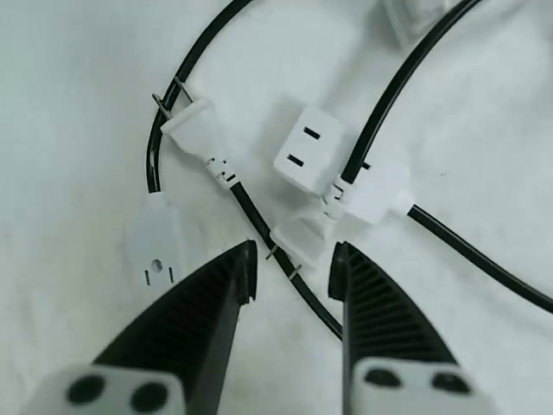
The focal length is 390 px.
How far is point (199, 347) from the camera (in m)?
0.088
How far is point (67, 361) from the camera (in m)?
0.226
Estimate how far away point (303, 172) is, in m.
0.153
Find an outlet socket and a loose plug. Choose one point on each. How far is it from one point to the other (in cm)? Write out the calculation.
Outlet socket: pixel (304, 149), depth ≈ 15.2 cm
Loose plug: pixel (299, 242), depth ≈ 16.3 cm
Gap across the image ≈ 3.7 cm
Depth gap = 16.3 − 15.2 = 1.1 cm
Total distance = √(gap across the image² + depth gap²) = √(3.7² + 1.1²) = 3.9 cm
